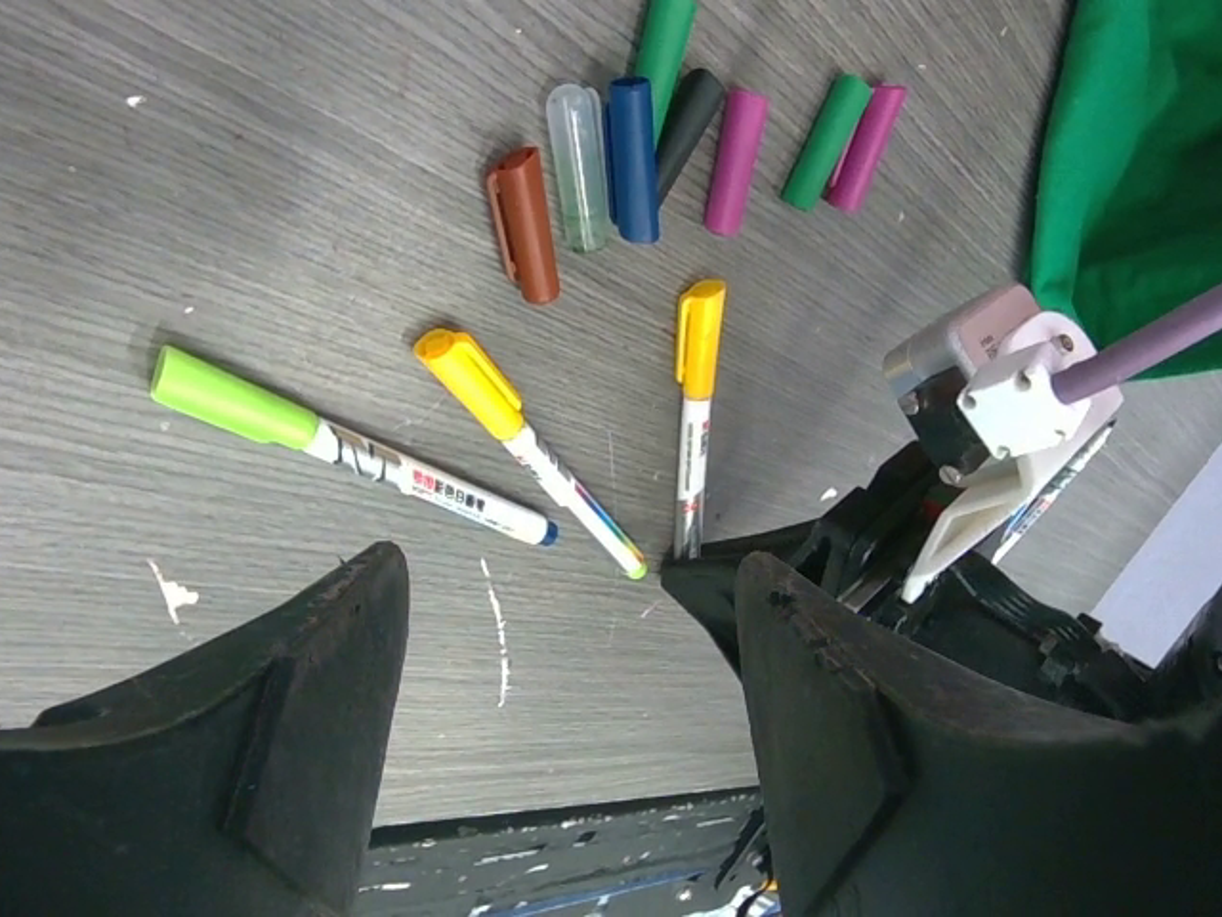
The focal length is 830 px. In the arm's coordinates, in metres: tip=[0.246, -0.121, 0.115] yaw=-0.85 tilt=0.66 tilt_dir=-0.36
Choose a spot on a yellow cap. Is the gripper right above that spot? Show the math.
Yellow cap: pixel (449, 354)
Where the gripper would land: (357, 358)
Offset right in the picture: about 0.021 m
Offset up in the picture: about 0.000 m
Picture right, in the arm's axes = (cos(yaw), sin(yaw)) = (cos(-0.85), sin(-0.85)) = (0.660, -0.751)
Picture up, in the arm's axes = (-sin(yaw), cos(yaw)) = (0.751, 0.660)
Move = offset right * picture right + offset up * picture up = 0.021 * (0.660, -0.751) + 0.000 * (0.751, 0.660) = (0.014, -0.016) m
New position = tip + move = (0.246, -0.121) + (0.014, -0.016) = (0.260, -0.137) m
Distance to move = sqrt(0.014^2 + (-0.016)^2) = 0.021 m
Lined up (within 0.02 m)? 0.021 >= 0.02, so no
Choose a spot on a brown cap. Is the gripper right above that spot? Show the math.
Brown cap: pixel (518, 195)
Where the gripper would land: (357, 358)
Offset right in the picture: about 0.044 m
Offset up in the picture: about 0.039 m
Picture right, in the arm's axes = (cos(yaw), sin(yaw)) = (cos(-0.85), sin(-0.85)) = (0.660, -0.751)
Picture up, in the arm's axes = (-sin(yaw), cos(yaw)) = (0.751, 0.660)
Move = offset right * picture right + offset up * picture up = 0.044 * (0.660, -0.751) + 0.039 * (0.751, 0.660) = (0.058, -0.007) m
New position = tip + move = (0.246, -0.121) + (0.058, -0.007) = (0.304, -0.128) m
Distance to move = sqrt(0.058^2 + (-0.007)^2) = 0.058 m
Lined up (within 0.02 m)? 0.058 >= 0.02, so no
